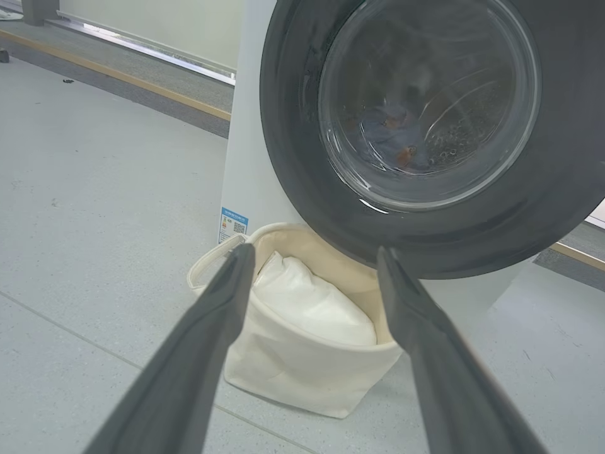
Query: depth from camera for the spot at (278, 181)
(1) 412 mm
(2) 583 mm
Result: 2
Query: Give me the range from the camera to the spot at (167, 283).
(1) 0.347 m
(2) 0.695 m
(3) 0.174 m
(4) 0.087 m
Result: 2
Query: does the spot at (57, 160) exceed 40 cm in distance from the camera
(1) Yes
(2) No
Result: 1
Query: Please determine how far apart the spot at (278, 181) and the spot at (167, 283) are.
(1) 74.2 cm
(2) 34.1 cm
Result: 2
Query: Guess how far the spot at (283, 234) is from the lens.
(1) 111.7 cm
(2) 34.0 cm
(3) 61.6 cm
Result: 3
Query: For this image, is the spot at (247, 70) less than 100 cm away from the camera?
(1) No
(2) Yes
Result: 2
